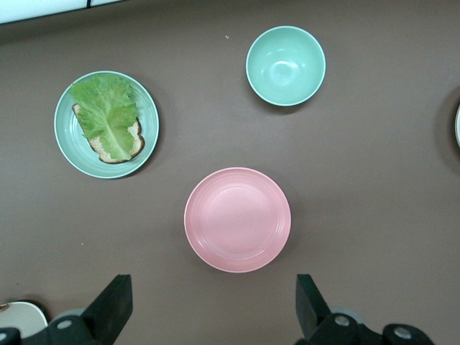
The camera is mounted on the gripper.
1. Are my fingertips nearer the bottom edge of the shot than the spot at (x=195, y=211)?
yes
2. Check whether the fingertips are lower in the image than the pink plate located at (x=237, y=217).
yes
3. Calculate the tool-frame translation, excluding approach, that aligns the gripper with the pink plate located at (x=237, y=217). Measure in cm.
2.0 cm right, 5.0 cm down
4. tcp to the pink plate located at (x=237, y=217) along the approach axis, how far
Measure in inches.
14.5 in
